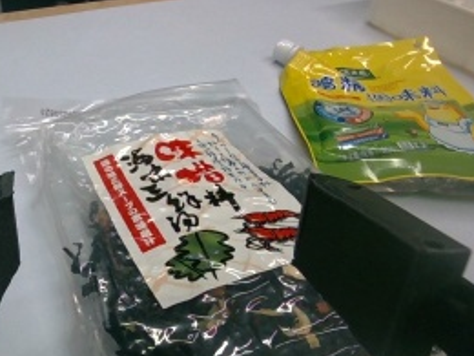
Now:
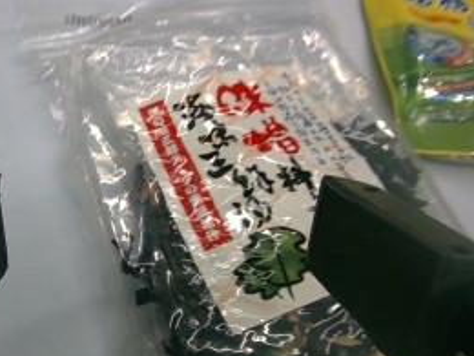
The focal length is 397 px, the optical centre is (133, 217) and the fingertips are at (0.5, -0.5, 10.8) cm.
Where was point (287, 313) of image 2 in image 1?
[211, 290]
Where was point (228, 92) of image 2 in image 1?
[165, 146]
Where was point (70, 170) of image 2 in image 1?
[36, 207]
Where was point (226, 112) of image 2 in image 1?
[163, 158]
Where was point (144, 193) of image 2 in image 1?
[95, 220]
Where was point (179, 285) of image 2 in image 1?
[119, 278]
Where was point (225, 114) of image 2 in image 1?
[161, 159]
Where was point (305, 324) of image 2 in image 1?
[229, 299]
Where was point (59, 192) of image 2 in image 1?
[29, 227]
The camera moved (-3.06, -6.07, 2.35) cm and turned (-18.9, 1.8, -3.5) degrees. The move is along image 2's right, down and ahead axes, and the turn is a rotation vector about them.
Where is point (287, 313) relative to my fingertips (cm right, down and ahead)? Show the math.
In image 1: (211, 290)
Lens distortion: small
Without the rotation = (211, 290) rotated by (18.9, -1.8, 3.5) degrees = (197, 162)
Shift in y = 162 - 313 = -151 px
Pixels from centre = 162 - 217 = -55 px
Depth = (focal length × move down - pixels from centre × move ahead) / shift = (397 × (-6.07) - (-55) × 2.35) / (-151) = (-2409.79 - (-129.25)) / (-151) = -2280.54 / (-151) = 15.1 cm
Right of the camera = (x - centre x) × depth / focal length = (287 - 133) × 15.1 / 397 = 5.9 cm
Down from the camera = (y - centre y) × depth / focal length = (313 - 217) × 15.1 / 397 = 3.7 cm
From the fingertips = (right, down, depth) - fingertips = (5.9, 3.7, 15.1) - (0.5, -0.5, 10.8) = (5.4, 4.2, 4.3) cm
Between the fingers? no
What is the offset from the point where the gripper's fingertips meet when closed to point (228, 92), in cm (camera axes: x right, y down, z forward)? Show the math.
In image 1: (165, 146)
Lens distortion: small
Without the rotation = (165, 146) rotated by (18.9, -1.8, 3.5) degrees = (165, -1)
Shift in y = -1 - 92 = -93 px
Pixels from centre = -1 - 217 = -218 px
Depth = (focal length × move down - pixels from centre × move ahead) / shift = (397 × (-6.07) - (-218) × 2.35) / (-93) = (-2409.79 - (-512.3)) / (-93) = -1897.49 / (-93) = 20.4 cm
Right of the camera = (x - centre x) × depth / focal length = (228 - 133) × 20.4 / 397 = 4.9 cm
Down from the camera = (y - centre y) × depth / focal length = (92 - 217) × 20.4 / 397 = -6.4 cm
From the fingertips = (right, down, depth) - fingertips = (4.9, -6.4, 20.4) - (0.5, -0.5, 10.8) = (4.4, -5.9, 9.6) cm
Between the fingers? no
